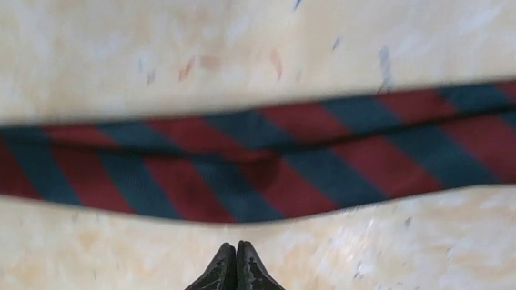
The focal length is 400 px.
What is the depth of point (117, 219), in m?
0.228
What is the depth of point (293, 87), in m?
0.200
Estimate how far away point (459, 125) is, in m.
0.194
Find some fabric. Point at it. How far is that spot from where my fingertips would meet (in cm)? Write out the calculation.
Where the fingertips would meet: at (237, 250), depth ~ 14.9 cm
Fabric: at (291, 161), depth ~ 20.7 cm
Ahead = object depth - fingertip depth = 20.7 - 14.9 = 5.8 cm
Right of the fingertips ~ 2.7 cm
Down from the fingertips ~ -3.9 cm
Straight-line distance = sqrt(ahead**2 + right**2 + down**2) = sqrt(5.8**2 + 2.7**2 + (-3.9)**2) = 7.5 cm
